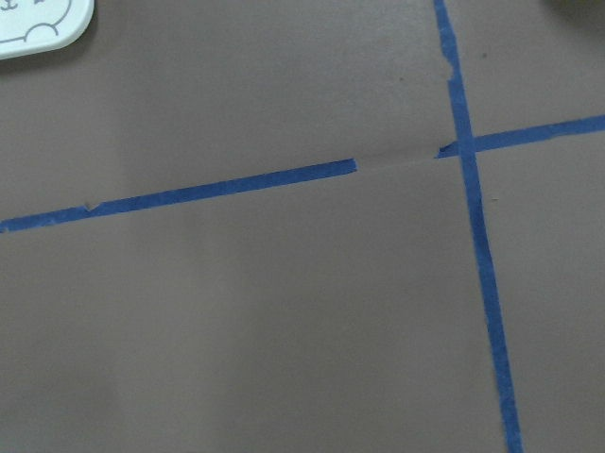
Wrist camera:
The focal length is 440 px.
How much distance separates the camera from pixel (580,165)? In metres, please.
0.277 metres
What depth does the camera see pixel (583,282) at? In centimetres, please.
27.4 centimetres
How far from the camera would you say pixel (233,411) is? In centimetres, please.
29.8 centimetres
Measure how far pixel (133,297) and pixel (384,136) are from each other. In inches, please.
8.2 inches
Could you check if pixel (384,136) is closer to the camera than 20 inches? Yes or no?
Yes
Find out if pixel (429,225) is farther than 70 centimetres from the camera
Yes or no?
No
